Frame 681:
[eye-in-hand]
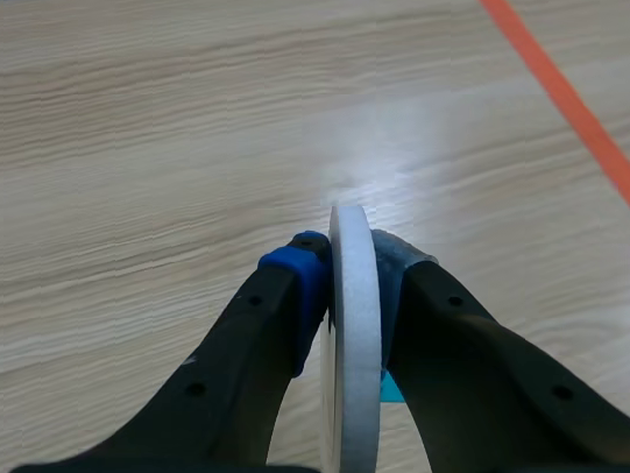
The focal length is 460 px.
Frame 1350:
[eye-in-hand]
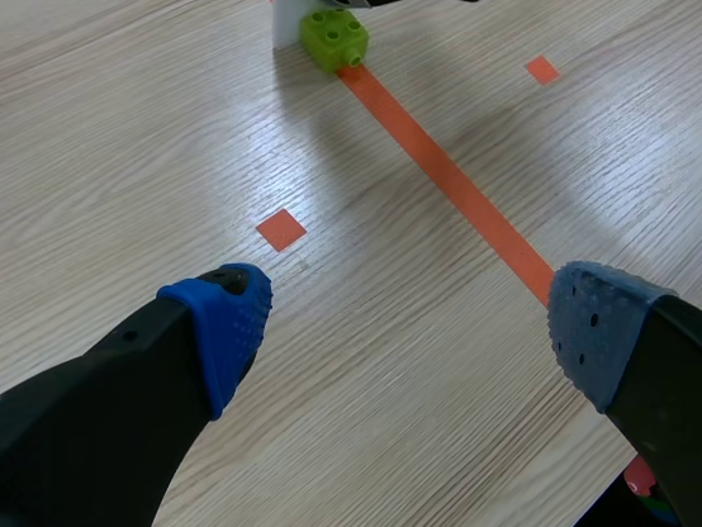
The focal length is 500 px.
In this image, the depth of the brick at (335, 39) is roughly 0.306 m.
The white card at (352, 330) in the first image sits 0.113 m from the camera.
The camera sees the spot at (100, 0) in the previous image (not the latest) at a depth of 0.306 m.
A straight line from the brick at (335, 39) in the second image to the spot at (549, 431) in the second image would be 0.256 m long.
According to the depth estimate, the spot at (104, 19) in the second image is 0.314 m from the camera.
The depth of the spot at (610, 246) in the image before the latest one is 0.251 m.
